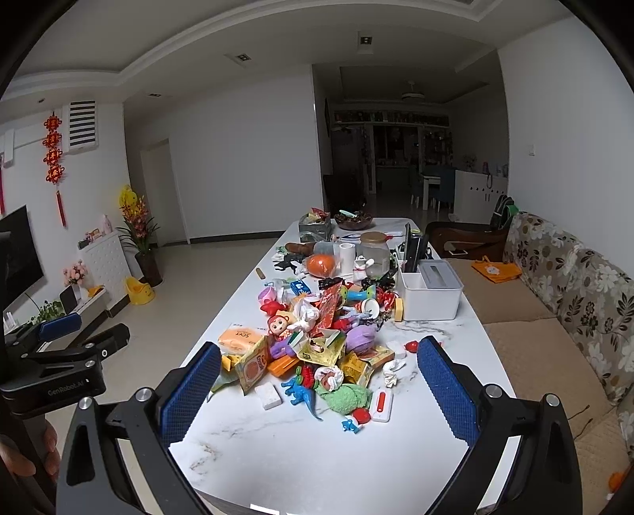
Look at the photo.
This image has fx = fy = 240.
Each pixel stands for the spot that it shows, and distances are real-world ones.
Going straight from the point at x=204, y=412 to the point at x=384, y=101 covers 6.9 meters.
Going straight from the point at x=495, y=215 to the point at x=226, y=291 covers 2.6 meters.
Going straight from the point at x=156, y=272 to the point at x=297, y=251 covers 2.4 meters.
The point at x=204, y=412 appears at a camera distance of 0.4 meters.
